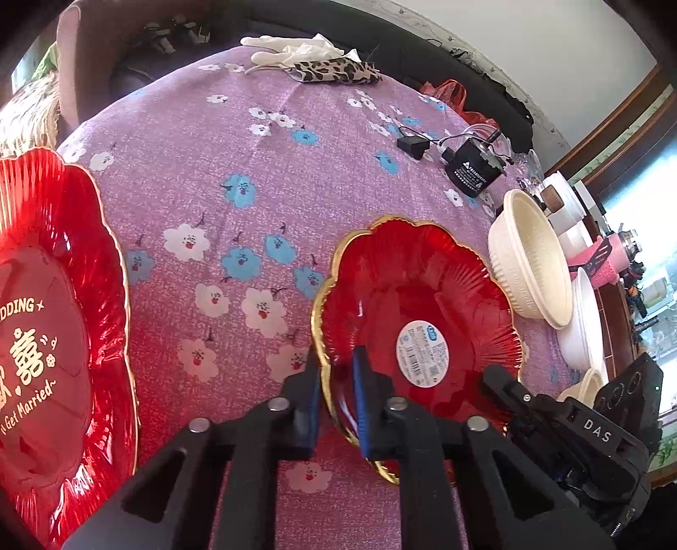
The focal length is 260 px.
Which is nearer to us in this shot, the spot at pixel (185,97) or the spot at pixel (355,470)?
The spot at pixel (355,470) is nearer.
Compare the depth of the spot at pixel (224,354) and the round white sticker located at (420,353). Which is farther?
It would be the round white sticker located at (420,353).
So how far away from us is the spot at pixel (381,280) in this picture in centimetres? Round it.
Somewhere near 16 cm.
whats closer to the camera the purple floral tablecloth located at (237,178) or the spot at pixel (287,89)
The purple floral tablecloth located at (237,178) is nearer.
Which is closer: the spot at pixel (320,370), the spot at pixel (155,123)?
The spot at pixel (320,370).
How far would I have to move to get from the purple floral tablecloth located at (237,178) to the spot at pixel (287,89) in a straight line in centimetres? Round it.
17 cm or so.
What's the 3D distance the round white sticker located at (420,353) to the spot at pixel (185,97) in centimetres? Round it.
Somewhere around 29 cm.
